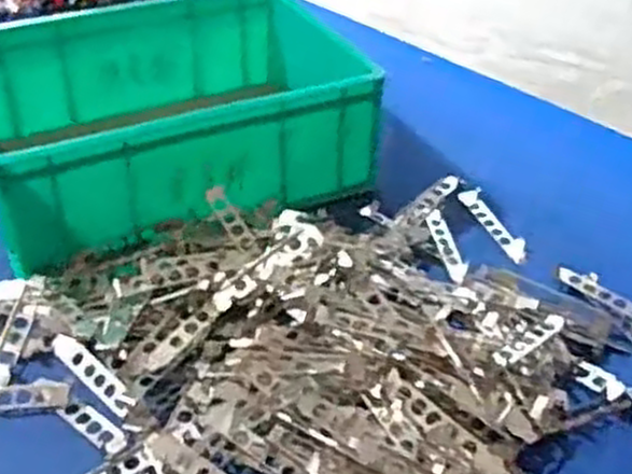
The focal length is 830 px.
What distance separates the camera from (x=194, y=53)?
1.10 metres

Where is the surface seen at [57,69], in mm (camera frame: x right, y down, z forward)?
(-315, -204, 1017)

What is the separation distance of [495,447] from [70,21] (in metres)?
0.69

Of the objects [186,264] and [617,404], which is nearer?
[617,404]

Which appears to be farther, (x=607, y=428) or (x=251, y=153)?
(x=251, y=153)

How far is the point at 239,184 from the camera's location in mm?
877

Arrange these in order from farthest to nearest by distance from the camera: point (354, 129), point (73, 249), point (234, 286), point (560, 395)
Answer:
point (354, 129), point (73, 249), point (234, 286), point (560, 395)

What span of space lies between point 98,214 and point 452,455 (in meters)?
0.41

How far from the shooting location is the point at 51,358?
29.25 inches

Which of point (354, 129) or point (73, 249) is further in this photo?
point (354, 129)

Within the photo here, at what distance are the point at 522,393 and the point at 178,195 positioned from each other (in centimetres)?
39.3

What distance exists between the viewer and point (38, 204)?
77.6cm

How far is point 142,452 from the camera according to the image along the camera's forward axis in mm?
638

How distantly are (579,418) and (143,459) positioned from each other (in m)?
0.34

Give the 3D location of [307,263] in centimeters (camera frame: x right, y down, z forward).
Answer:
(-0.8, 2.4, 76.0)

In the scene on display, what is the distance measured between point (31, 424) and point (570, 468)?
42.6 centimetres

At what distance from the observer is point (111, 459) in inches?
25.20

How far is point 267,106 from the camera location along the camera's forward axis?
83.9cm

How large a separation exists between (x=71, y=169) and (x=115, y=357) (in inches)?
7.13

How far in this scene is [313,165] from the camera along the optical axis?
0.91 metres

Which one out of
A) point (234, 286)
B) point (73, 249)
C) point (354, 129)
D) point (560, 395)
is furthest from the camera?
point (354, 129)

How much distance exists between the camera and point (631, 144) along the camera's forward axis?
1.17m

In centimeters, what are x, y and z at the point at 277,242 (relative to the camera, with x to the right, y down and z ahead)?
(-3.5, 0.5, 76.7)
